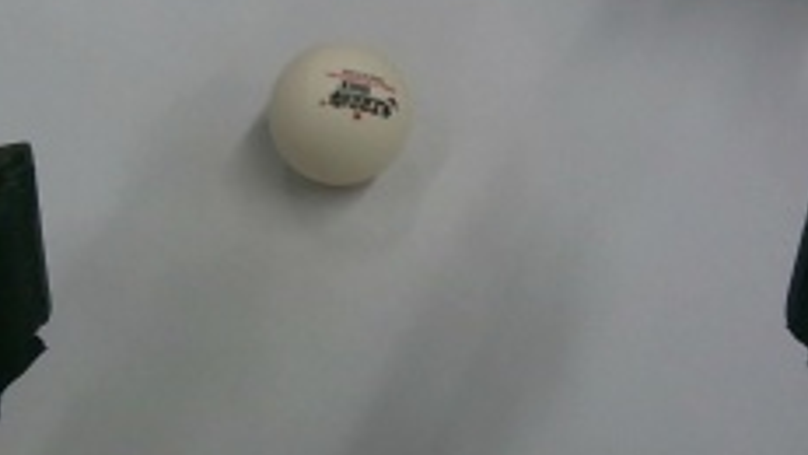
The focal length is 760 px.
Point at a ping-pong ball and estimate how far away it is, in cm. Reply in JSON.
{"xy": [337, 103], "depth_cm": 19.8}
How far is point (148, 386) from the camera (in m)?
0.202
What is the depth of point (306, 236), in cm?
22.1
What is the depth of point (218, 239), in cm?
22.1
